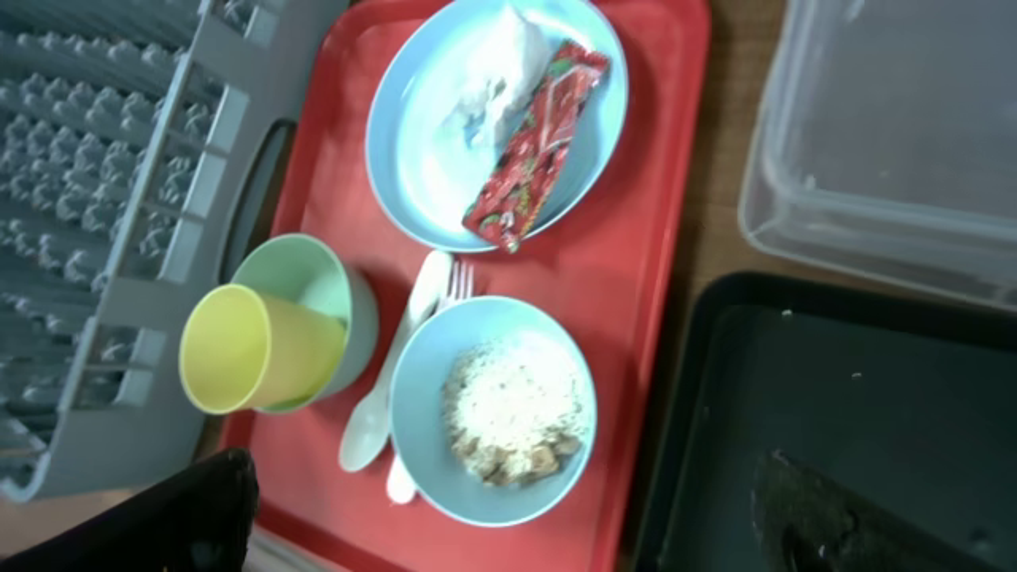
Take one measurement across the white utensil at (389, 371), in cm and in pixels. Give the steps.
Real size ≈ 15.5 cm
Edges: (352, 471), (435, 251)
Size in the image = sqrt((435 - 352)^2 + (471 - 251)^2) = 235 px
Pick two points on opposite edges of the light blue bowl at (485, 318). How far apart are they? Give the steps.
Real size ≈ 11.7 cm
Edges: (492, 297), (492, 526)
Size in the image = 526 - 297 = 229 px
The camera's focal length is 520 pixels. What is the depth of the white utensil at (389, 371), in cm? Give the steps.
Distance = focal length * real size / size in the image = 520 * 15.5 / 235 = 34.3 cm
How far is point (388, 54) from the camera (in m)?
0.403
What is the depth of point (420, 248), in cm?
36.0
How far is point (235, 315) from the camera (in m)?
0.324
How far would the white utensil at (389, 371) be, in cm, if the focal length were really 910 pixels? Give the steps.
Distance = focal length * real size / size in the image = 910 * 15.5 / 235 = 60.0 cm
